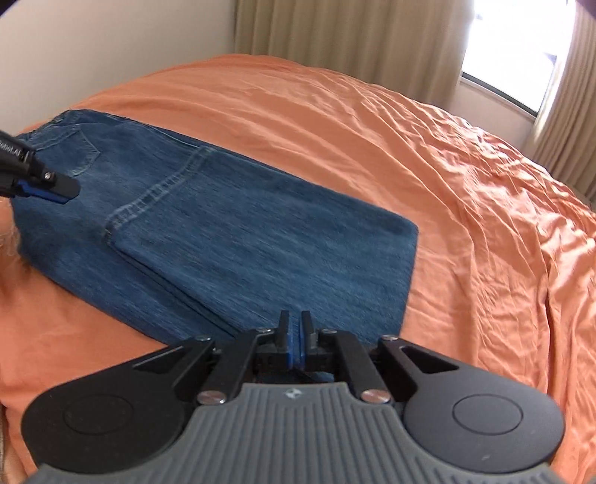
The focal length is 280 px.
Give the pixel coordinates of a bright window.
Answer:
(522,48)

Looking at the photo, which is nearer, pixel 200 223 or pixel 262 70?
pixel 200 223

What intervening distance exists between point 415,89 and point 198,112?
121.9 cm

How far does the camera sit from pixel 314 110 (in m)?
0.499

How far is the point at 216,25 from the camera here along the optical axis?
1129 mm

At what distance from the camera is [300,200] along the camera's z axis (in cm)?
31.5

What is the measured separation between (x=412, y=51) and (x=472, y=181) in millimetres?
1095

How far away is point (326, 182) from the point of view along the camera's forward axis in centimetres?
35.9

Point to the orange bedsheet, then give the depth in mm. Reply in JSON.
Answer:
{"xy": [373, 142], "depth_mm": 429}

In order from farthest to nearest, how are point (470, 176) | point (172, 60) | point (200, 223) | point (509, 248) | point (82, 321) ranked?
point (172, 60) > point (470, 176) > point (509, 248) > point (200, 223) > point (82, 321)

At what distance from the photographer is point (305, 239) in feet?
0.914

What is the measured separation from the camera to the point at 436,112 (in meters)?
0.728

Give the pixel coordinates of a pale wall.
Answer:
(112, 41)

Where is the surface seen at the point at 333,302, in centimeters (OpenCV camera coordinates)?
(3.1, 4.4, 23.0)

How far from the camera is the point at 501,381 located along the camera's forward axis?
52 millimetres

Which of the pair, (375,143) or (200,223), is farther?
(375,143)

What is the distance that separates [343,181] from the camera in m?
0.363

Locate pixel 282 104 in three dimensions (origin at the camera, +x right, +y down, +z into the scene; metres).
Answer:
(-0.032, -0.309, 0.522)

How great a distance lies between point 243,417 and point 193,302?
16.0cm

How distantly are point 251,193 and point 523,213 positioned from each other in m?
0.488
